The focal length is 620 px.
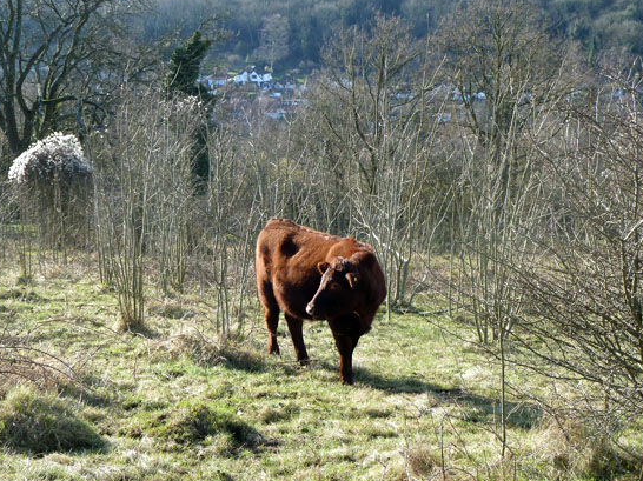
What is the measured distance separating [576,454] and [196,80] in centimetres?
1929

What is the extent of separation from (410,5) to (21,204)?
163 feet

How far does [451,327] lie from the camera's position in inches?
398

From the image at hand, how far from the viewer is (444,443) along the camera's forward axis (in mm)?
4633

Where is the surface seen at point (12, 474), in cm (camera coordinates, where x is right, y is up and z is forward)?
(-195, -148, 380)

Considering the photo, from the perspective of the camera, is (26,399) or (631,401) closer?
(631,401)

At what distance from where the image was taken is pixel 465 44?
19.0 m

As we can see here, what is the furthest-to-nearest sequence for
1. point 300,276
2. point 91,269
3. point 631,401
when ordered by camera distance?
point 91,269 > point 300,276 > point 631,401

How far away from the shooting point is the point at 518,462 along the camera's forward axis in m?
4.17

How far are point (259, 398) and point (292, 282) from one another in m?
1.28

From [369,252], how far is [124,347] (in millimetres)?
3123

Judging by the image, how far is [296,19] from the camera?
68.5 meters

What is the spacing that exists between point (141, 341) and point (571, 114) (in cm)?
540

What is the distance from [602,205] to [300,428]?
287 cm

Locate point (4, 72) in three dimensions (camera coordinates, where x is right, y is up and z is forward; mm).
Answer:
(-11221, 5952, 21539)

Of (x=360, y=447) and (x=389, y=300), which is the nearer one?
(x=360, y=447)

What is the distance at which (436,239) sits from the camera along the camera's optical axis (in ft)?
61.8

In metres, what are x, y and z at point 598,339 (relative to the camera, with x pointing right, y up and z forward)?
(1.68, -0.60, 3.77)

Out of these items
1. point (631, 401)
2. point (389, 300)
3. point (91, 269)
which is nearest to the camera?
point (631, 401)

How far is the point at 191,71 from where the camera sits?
20.0m

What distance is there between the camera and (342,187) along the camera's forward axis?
17.6 m

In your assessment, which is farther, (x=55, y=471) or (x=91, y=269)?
(x=91, y=269)

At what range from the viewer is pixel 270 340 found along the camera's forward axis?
24.0 ft
